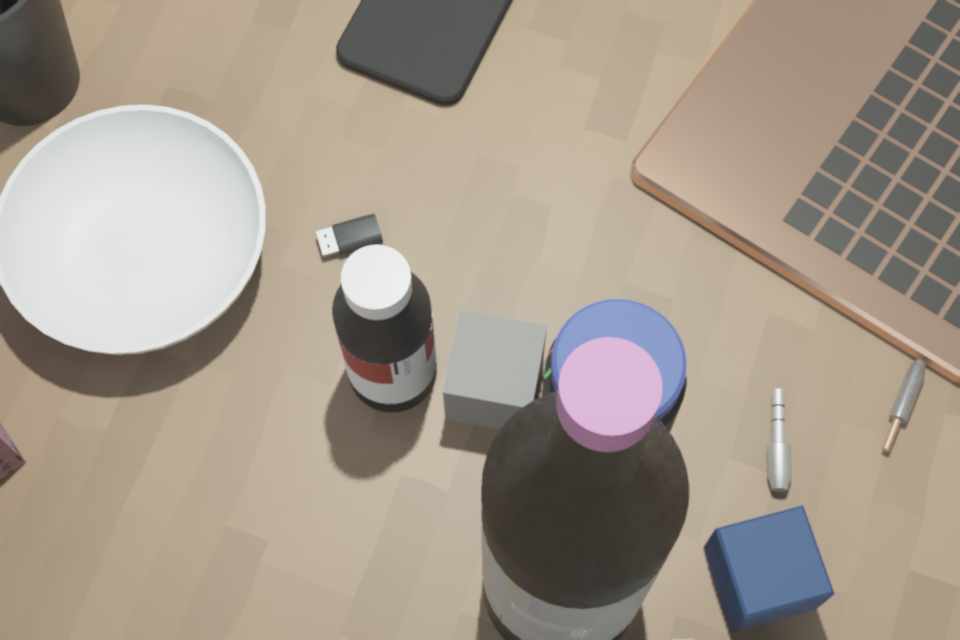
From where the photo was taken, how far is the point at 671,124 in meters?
0.778

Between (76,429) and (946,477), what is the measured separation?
43.6cm

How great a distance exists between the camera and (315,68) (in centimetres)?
80.5

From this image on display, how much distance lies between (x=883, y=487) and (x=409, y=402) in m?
0.239

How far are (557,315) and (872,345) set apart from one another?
0.534ft

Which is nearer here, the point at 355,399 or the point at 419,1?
the point at 355,399

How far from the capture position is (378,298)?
0.622 m

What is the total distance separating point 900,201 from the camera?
0.760m

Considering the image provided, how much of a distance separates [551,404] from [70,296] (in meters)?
0.339

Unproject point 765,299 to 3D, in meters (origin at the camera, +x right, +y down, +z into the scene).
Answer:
(0.149, -0.011, 0.754)

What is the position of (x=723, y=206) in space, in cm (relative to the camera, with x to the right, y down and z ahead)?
(12.8, -6.0, 76.0)

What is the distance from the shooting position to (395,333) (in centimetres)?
64.4

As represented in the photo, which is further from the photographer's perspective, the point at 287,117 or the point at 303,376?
the point at 287,117

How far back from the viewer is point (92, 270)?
0.757 m

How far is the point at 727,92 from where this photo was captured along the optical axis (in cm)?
78.5

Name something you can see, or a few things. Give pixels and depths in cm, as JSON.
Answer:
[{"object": "bowl", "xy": [130, 229], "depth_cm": 76.6}, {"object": "bottle", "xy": [385, 330], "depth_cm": 64.1}]

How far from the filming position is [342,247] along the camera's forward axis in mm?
756

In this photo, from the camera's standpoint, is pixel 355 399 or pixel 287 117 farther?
pixel 287 117
